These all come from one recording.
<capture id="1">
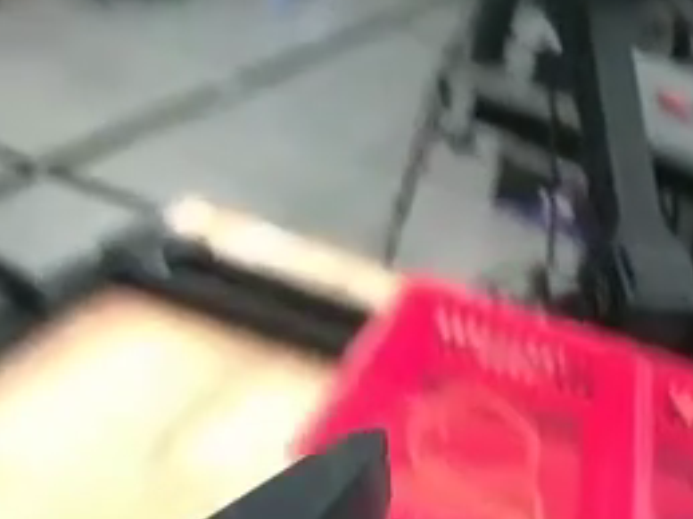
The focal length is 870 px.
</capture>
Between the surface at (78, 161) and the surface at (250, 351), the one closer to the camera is the surface at (250, 351).
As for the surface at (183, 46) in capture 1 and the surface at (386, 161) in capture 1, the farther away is the surface at (183, 46) in capture 1.
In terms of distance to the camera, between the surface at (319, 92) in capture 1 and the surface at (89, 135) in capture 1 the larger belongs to the surface at (319, 92) in capture 1.
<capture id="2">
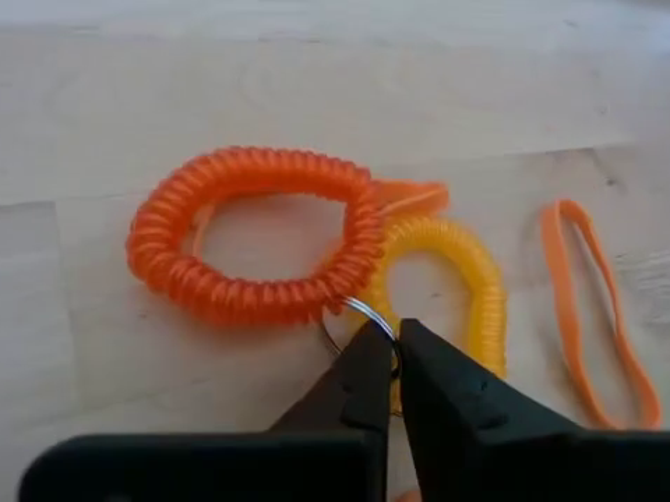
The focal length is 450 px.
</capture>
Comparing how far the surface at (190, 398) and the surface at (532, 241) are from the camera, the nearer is the surface at (190, 398).
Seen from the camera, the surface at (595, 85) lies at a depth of 0.19 meters.
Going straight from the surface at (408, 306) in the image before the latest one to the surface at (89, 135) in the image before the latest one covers 2.88 meters.
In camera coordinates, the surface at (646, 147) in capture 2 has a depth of 0.18 meters.
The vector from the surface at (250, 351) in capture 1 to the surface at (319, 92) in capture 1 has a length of 3.55 meters.
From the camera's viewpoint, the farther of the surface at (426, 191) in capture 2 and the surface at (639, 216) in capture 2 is the surface at (639, 216) in capture 2.
